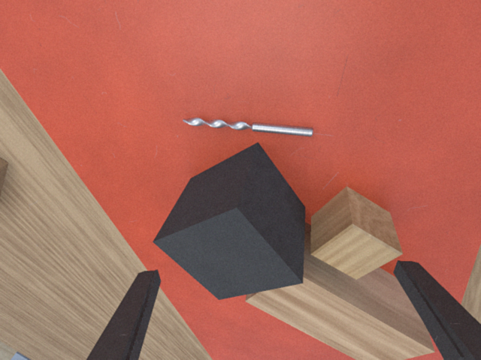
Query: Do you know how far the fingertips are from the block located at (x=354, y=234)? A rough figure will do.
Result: 0.05 meters
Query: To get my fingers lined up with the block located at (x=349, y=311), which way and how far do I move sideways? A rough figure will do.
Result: right by 0.05 meters
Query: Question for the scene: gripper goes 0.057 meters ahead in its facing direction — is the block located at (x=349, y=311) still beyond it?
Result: no
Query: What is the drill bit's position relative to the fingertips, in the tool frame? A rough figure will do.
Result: left by 0.01 meters, up by 0.03 meters, forward by 0.06 meters
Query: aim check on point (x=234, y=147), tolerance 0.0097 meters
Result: no
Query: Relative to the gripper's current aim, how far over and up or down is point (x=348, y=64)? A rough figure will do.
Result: right by 0.03 meters, up by 0.06 meters
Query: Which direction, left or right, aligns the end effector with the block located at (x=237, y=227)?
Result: left
